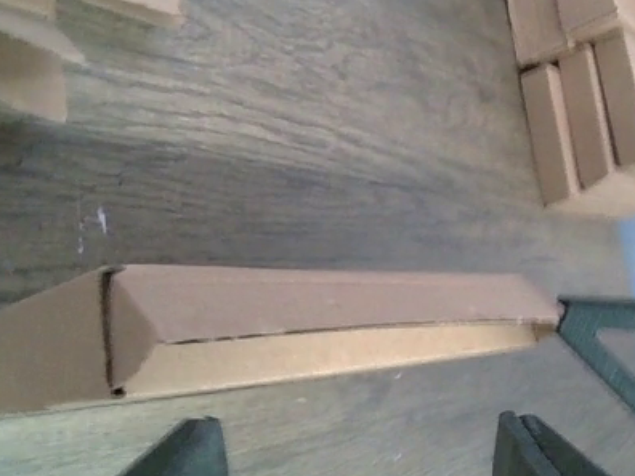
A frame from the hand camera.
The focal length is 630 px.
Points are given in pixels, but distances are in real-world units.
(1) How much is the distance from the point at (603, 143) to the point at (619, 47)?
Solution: Straight line: 3.7 inches.
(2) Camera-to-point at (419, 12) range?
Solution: The depth is 20.2 inches.
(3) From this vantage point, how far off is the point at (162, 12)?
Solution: Somewhere near 12.1 inches.
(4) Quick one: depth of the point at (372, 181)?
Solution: Looks like 16.9 inches.
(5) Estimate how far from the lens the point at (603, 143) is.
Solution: Somewhere near 22.2 inches.
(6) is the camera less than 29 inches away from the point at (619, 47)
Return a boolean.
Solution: true
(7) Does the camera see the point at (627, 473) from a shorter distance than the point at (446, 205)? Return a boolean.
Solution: false
